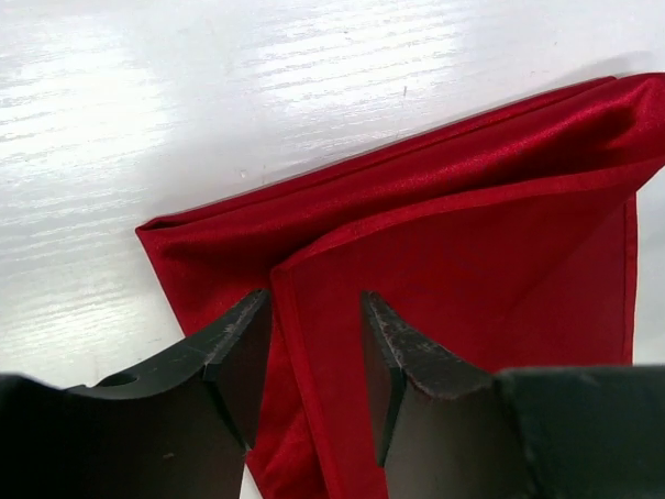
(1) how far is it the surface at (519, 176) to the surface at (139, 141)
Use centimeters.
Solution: approx. 16.2 centimeters
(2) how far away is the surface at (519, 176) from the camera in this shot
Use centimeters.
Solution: approx. 19.6 centimeters
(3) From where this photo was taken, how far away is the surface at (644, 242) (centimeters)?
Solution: approx. 25.5 centimeters
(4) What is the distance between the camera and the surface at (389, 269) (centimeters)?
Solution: approx. 20.3 centimeters
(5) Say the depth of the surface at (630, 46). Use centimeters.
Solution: approx. 20.6 centimeters
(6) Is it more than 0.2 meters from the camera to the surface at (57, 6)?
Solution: no
